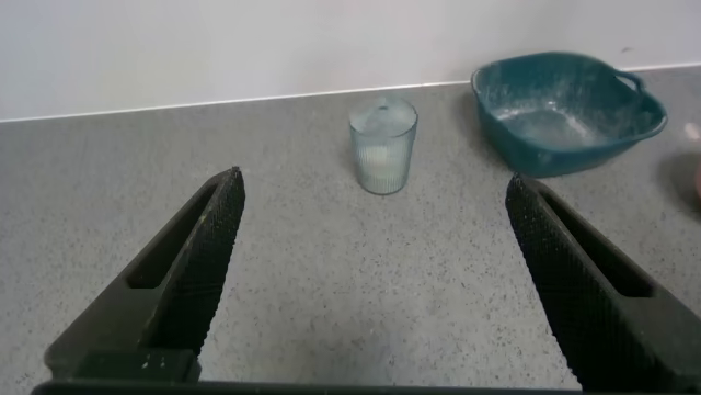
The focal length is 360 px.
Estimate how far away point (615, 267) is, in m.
0.081
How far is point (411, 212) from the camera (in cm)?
46.7
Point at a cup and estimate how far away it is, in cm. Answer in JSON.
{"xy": [382, 145], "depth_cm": 41.2}
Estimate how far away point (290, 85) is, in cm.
65.4
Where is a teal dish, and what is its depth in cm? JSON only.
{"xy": [564, 110], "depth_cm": 55.7}
